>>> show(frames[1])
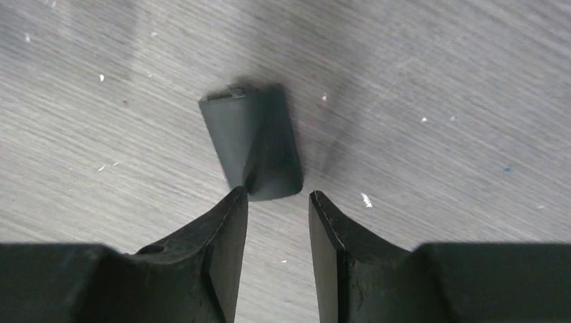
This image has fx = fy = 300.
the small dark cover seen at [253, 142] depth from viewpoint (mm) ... 140
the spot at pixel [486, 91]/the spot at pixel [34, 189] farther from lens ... spot at pixel [34, 189]
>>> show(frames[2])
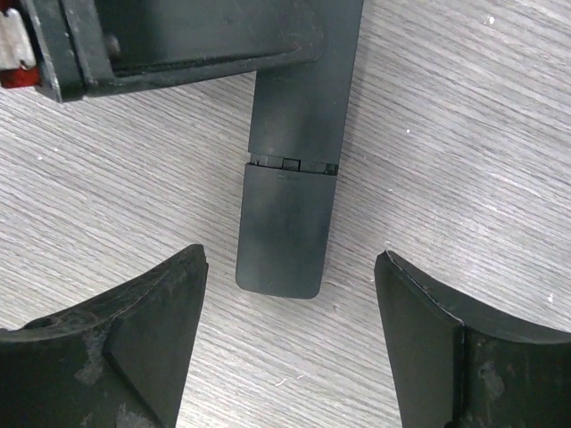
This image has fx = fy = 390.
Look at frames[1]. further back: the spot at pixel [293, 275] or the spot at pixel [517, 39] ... spot at pixel [293, 275]
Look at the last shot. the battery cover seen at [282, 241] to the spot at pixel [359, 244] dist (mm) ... 36
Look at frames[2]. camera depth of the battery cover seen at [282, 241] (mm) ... 162
